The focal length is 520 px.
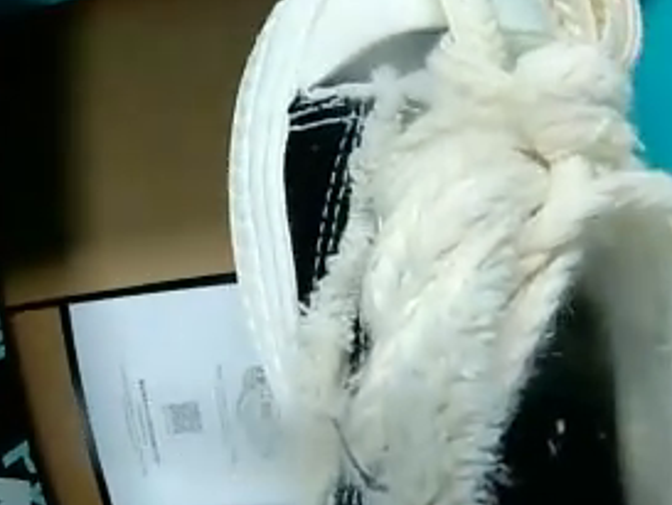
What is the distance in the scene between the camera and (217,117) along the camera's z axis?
210 millimetres

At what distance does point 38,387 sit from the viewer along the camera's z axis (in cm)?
21.0

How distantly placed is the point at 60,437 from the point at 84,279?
0.078m

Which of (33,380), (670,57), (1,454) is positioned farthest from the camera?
(33,380)

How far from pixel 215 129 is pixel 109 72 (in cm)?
5.7

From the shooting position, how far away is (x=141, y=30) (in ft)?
0.670

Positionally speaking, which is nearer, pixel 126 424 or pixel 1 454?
pixel 1 454

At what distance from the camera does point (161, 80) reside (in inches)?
8.14

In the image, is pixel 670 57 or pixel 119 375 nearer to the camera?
pixel 670 57

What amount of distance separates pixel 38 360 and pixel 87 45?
0.145m

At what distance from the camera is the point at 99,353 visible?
0.213 metres

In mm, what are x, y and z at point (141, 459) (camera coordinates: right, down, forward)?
(-92, 93, 216)

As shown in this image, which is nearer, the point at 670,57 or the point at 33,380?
the point at 670,57

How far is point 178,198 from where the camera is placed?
0.211 metres

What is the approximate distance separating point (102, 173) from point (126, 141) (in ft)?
0.057

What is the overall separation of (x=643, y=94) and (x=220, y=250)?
0.173m

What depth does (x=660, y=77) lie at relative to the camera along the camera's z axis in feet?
0.454

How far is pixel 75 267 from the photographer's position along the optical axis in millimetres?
209

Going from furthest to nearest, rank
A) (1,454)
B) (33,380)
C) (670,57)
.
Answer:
1. (33,380)
2. (1,454)
3. (670,57)

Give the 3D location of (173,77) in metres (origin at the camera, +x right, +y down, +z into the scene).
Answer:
(-0.068, -0.077, 0.207)

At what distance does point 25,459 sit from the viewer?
19.5 centimetres

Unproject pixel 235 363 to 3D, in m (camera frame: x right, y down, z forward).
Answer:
(-0.044, 0.047, 0.218)

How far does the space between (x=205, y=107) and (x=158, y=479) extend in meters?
0.169
